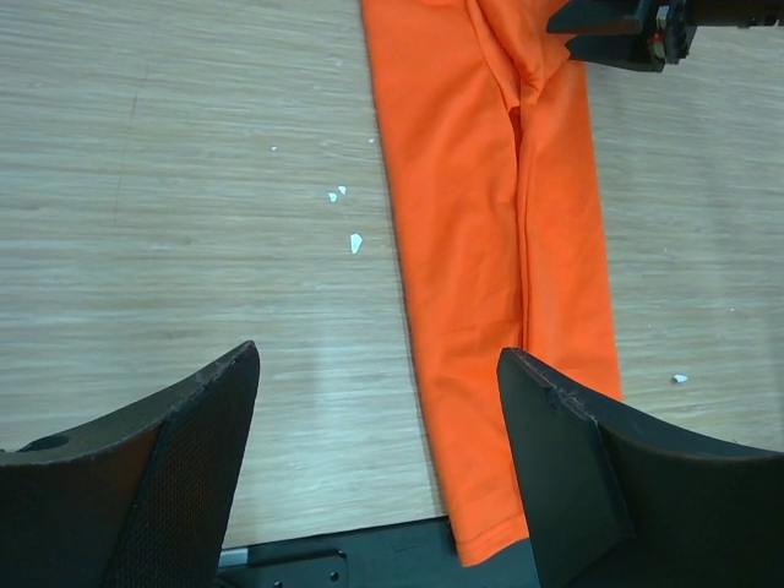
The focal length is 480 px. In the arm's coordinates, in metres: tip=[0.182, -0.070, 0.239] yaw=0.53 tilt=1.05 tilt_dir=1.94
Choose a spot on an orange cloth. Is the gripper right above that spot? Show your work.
Orange cloth: at (483, 98)
Spot straight below the gripper: (302, 365)
Offset right in the image ≈ 0.153 m
Offset up in the image ≈ 0.237 m
Image right, in the arm's axes = (cos(yaw), sin(yaw)) = (cos(0.53), sin(0.53)) = (0.863, 0.506)
Image up, in the arm's axes = (-sin(yaw), cos(yaw)) = (-0.506, 0.863)
Move = offset right × image right + offset up × image up = 0.153 × (0.863, 0.506) + 0.237 × (-0.506, 0.863) = (0.012, 0.282) m
Goal = tip + move = (0.182, -0.070) + (0.012, 0.282) = (0.194, 0.212) m
Length of the move = √(0.012² + 0.282²) = 0.282 m
Lined up (within 0.02 m)? 0.282 ≥ 0.02, so no
